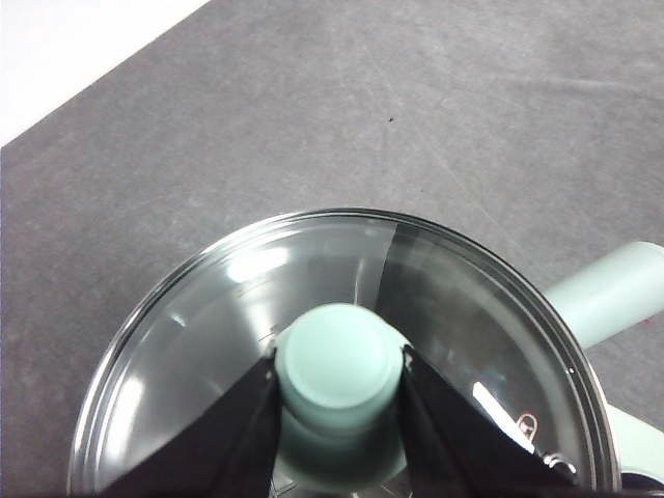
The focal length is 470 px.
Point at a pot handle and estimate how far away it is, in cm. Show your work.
Location: (614, 293)
Edges: (598, 259), (631, 325)
Apparent span = √((631 - 598)² + (325 - 259)²) = 74 px
True span ≈ 3.0 cm
Distance from the camera = focal length · true span / apparent span = 470 · 3.0 / 74 = 19.1 cm
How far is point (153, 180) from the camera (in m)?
0.399
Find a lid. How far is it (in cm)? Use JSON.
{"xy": [480, 324], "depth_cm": 16.2}
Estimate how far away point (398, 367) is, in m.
0.106
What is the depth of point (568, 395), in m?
0.145
